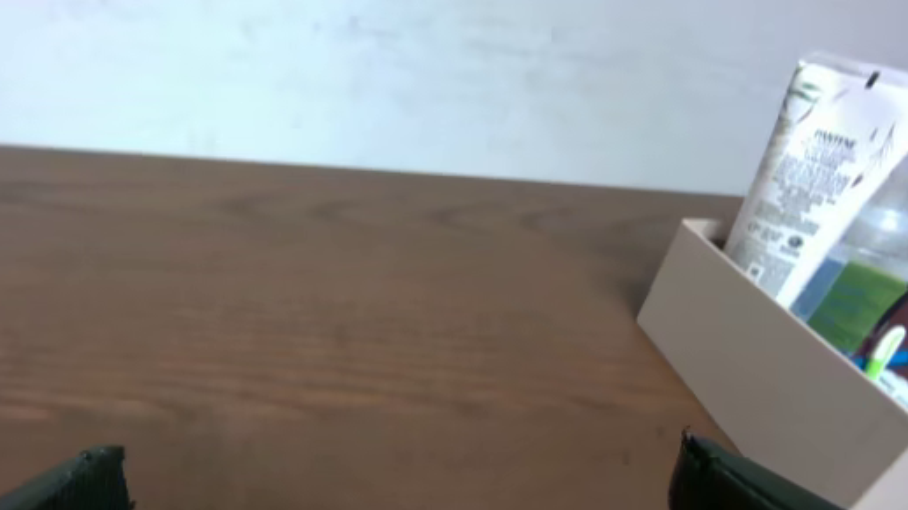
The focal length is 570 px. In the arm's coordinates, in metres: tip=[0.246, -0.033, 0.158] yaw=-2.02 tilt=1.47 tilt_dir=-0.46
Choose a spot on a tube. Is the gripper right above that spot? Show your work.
Tube: at (829, 160)
Where the gripper would land: below the image
Gap right in the image: about 0.258 m
Gap up in the image: about 0.250 m
Image right, in the arm's axes = (cos(yaw), sin(yaw)) = (cos(-2.02), sin(-2.02)) = (-0.434, -0.901)
Image up, in the arm's axes = (-sin(yaw), cos(yaw)) = (0.901, -0.434)
Move = gap right * image right + gap up * image up = 0.258 * (-0.434, -0.901) + 0.250 * (0.901, -0.434) = (0.113, -0.341) m
Target = tip + move = (0.246, -0.033) + (0.113, -0.341) = (0.359, -0.374) m
Distance to move = sqrt(0.113^2 + (-0.341)^2) = 0.359 m
Lined up (within 0.02 m)? 0.359 >= 0.02, so no
